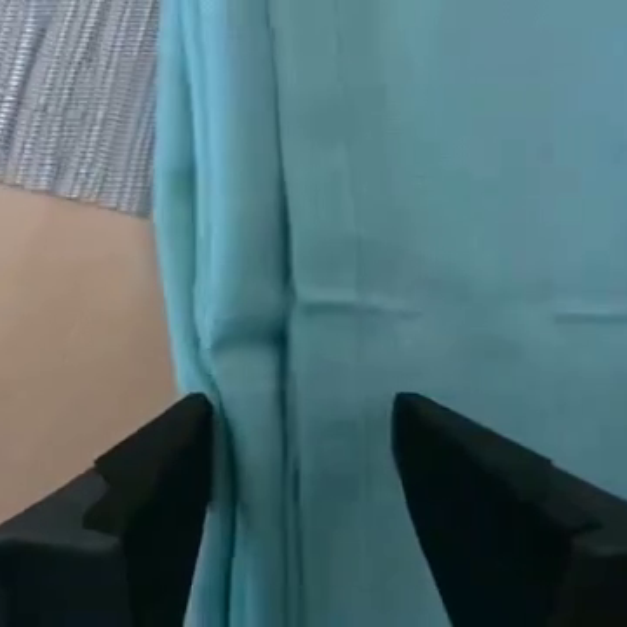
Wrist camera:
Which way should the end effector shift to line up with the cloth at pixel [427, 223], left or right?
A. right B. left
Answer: A. right
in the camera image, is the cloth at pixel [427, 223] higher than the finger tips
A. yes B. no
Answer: A. yes
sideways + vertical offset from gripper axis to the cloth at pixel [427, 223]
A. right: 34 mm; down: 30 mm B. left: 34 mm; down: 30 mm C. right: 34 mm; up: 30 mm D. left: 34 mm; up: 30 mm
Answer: C. right: 34 mm; up: 30 mm
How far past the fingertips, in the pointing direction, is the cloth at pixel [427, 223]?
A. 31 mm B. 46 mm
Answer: B. 46 mm
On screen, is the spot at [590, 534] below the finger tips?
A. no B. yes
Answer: B. yes
